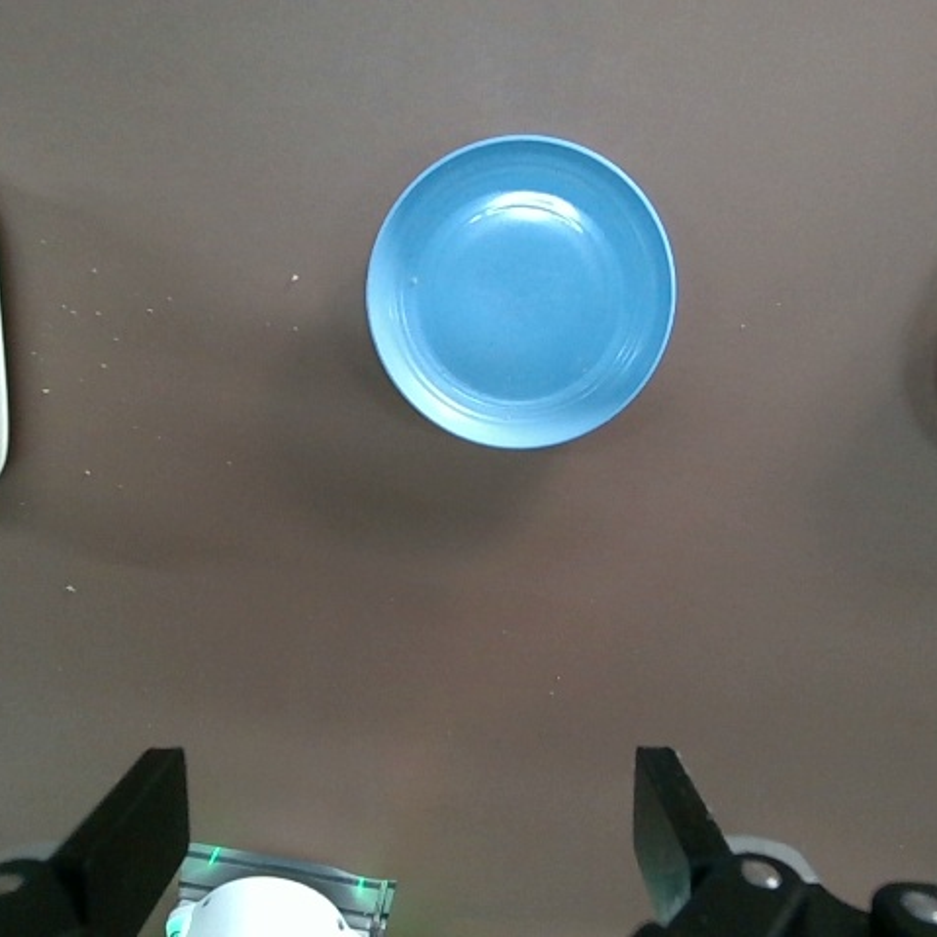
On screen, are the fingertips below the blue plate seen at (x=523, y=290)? Yes.
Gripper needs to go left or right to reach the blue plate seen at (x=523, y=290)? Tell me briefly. Right, as far as I can tell.
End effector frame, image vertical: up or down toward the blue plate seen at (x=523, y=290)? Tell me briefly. Go up.
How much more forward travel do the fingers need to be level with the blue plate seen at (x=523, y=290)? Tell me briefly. Around 35.4 centimetres to go.
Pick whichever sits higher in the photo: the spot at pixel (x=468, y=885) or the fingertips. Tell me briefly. The fingertips are higher in the photo.
